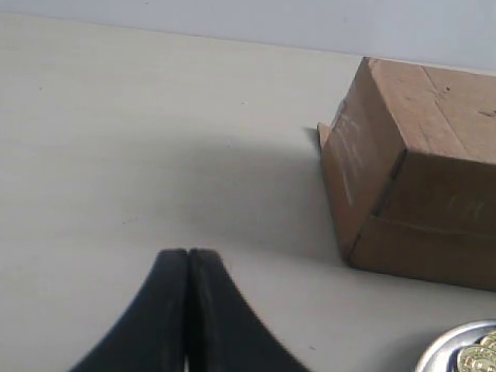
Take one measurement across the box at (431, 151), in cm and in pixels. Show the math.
Actual span ≈ 16.4 cm
Edge pixels: (412, 278), (444, 68)
Span in the image = √((444 − 412)² + (278 − 68)²) = 212 px
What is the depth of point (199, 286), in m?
0.10
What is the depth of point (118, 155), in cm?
44.3
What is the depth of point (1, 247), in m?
0.35
